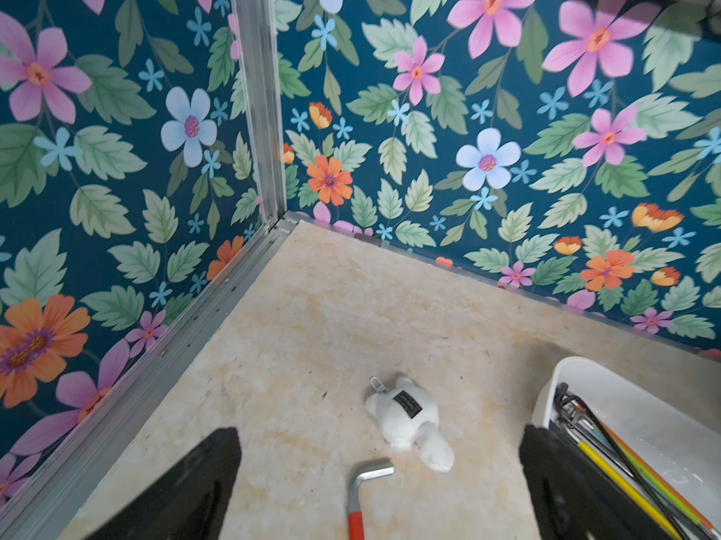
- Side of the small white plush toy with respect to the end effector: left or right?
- Right.
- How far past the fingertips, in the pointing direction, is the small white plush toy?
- Roughly 164 mm.
